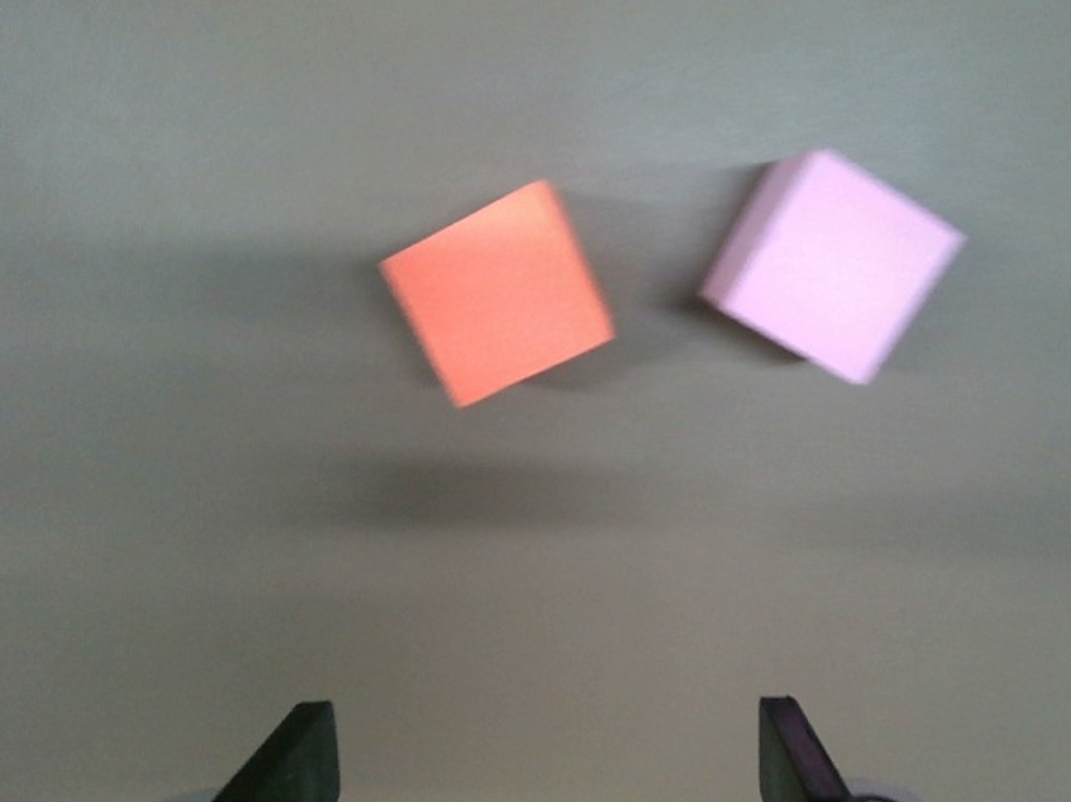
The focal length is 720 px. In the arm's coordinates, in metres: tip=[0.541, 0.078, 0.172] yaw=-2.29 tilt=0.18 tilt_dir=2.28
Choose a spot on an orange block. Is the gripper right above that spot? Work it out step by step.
Orange block: at (495, 291)
Going straight down, the gripper lands at: (579, 468)
Offset right in the image ~ -0.026 m
Offset up in the image ~ 0.085 m
Image right, in the arm's axes = (cos(yaw), sin(yaw)) = (cos(-2.29), sin(-2.29)) = (-0.659, -0.752)
Image up, in the arm's axes = (-sin(yaw), cos(yaw)) = (0.752, -0.659)
Move = offset right * image right + offset up * image up = -0.026 * (-0.659, -0.752) + 0.085 * (0.752, -0.659) = (0.081, -0.036) m
Goal = tip + move = (0.541, 0.078) + (0.081, -0.036) = (0.622, 0.042) m
Length of the move = sqrt(0.081**2 + (-0.036)**2) = 0.089 m
Lined up (within 0.02 m)? 0.089 >= 0.02, so no
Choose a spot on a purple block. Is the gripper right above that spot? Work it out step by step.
Purple block: at (829, 263)
Going straight down, the gripper lands at: (579, 468)
Offset right in the image ~ 0.088 m
Offset up in the image ~ 0.093 m
Image right, in the arm's axes = (cos(yaw), sin(yaw)) = (cos(-2.29), sin(-2.29)) = (-0.659, -0.752)
Image up, in the arm's axes = (-sin(yaw), cos(yaw)) = (0.752, -0.659)
Move = offset right * image right + offset up * image up = 0.088 * (-0.659, -0.752) + 0.093 * (0.752, -0.659) = (0.012, -0.127) m
Goal = tip + move = (0.541, 0.078) + (0.012, -0.127) = (0.553, -0.049) m
Length of the move = sqrt(0.012**2 + (-0.127)**2) = 0.128 m
Lined up (within 0.02 m)? 0.128 >= 0.02, so no
